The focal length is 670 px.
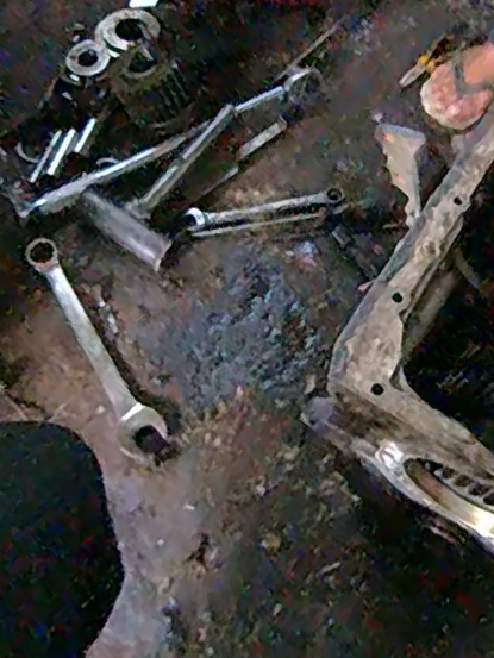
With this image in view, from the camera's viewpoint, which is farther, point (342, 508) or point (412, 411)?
point (342, 508)

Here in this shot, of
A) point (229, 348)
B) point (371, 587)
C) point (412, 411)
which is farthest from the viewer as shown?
point (229, 348)

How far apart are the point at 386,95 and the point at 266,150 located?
0.725 ft

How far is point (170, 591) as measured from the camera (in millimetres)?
757

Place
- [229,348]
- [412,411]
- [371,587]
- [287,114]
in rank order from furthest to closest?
[287,114]
[229,348]
[371,587]
[412,411]

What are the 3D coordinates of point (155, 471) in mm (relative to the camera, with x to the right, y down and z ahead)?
(-101, 155, 794)

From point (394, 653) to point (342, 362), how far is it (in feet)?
1.238

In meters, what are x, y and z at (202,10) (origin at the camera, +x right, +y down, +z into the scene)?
(-0.073, -0.511, 1.026)

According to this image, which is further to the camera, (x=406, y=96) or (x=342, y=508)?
(x=406, y=96)

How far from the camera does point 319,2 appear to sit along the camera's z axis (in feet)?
3.471

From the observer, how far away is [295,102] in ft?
3.148

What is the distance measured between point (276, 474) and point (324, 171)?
0.443 metres

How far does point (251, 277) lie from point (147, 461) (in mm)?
255

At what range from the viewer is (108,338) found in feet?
2.800

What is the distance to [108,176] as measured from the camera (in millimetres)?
897

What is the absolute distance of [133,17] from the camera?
3.279 feet

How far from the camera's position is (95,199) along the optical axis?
0.874 metres

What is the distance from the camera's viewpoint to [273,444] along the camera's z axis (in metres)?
0.801

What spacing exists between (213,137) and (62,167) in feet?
0.703

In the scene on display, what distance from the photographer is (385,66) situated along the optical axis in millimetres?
1018

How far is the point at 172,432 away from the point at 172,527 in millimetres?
101

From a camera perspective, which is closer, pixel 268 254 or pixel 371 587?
pixel 371 587

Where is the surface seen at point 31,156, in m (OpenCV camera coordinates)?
(-0.310, -0.249, 0.965)
